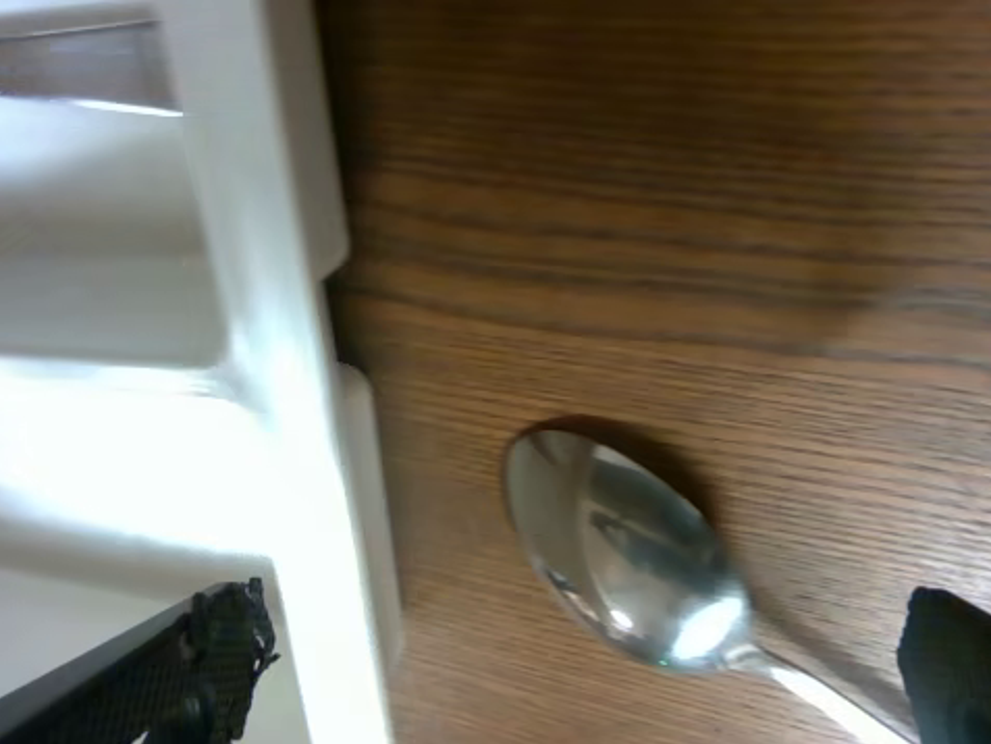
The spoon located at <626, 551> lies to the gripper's right.
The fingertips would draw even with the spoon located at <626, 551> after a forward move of 4.7 centimetres.
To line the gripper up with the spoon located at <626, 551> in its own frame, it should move 1.1 centimetres right and 2.7 centimetres down.
